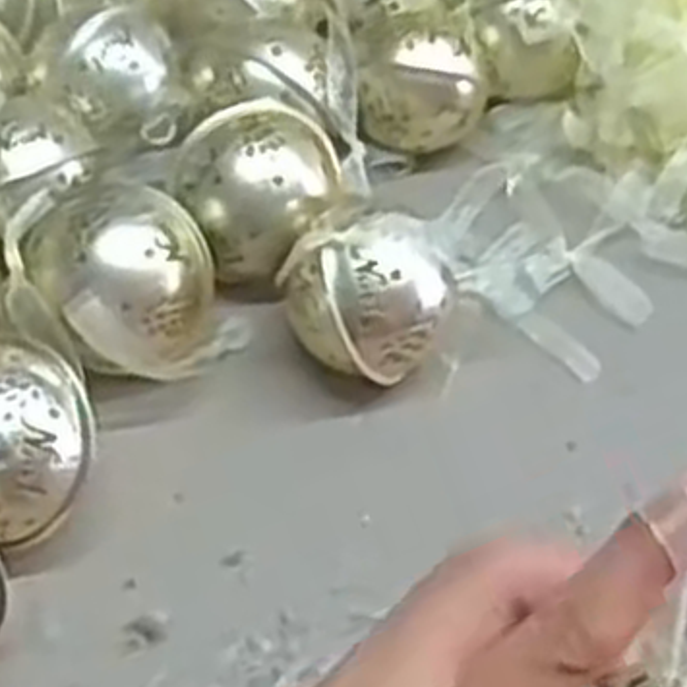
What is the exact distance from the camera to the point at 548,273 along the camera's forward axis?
1.734ft

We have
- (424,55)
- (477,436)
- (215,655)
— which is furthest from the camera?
(424,55)

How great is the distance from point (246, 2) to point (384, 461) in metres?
0.19

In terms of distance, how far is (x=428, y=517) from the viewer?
482 mm

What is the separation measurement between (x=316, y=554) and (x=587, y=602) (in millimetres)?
174

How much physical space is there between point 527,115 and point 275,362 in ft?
0.52

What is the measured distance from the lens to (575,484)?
1.605 feet

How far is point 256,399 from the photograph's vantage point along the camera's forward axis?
49.7 centimetres

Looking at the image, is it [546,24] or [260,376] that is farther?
[546,24]

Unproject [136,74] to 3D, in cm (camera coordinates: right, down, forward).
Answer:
(-7.3, -9.4, 52.8)

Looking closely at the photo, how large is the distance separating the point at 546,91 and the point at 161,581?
25.4 centimetres

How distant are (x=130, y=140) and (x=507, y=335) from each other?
0.495 ft

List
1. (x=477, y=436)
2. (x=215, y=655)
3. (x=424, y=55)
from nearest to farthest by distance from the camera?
1. (x=215, y=655)
2. (x=477, y=436)
3. (x=424, y=55)

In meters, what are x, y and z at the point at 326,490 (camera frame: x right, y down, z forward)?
(-0.005, 0.046, 0.484)

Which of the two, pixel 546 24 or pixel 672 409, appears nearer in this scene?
pixel 672 409

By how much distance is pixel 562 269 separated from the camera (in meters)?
0.53

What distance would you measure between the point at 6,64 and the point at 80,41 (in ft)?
0.10

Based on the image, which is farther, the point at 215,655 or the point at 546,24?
the point at 546,24

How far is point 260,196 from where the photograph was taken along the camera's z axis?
49.6 cm

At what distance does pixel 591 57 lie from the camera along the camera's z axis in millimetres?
564

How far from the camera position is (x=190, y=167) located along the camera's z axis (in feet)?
1.65

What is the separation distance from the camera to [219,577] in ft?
1.51

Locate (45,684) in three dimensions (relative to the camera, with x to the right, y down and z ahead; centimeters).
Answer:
(-8.3, 9.4, 43.6)
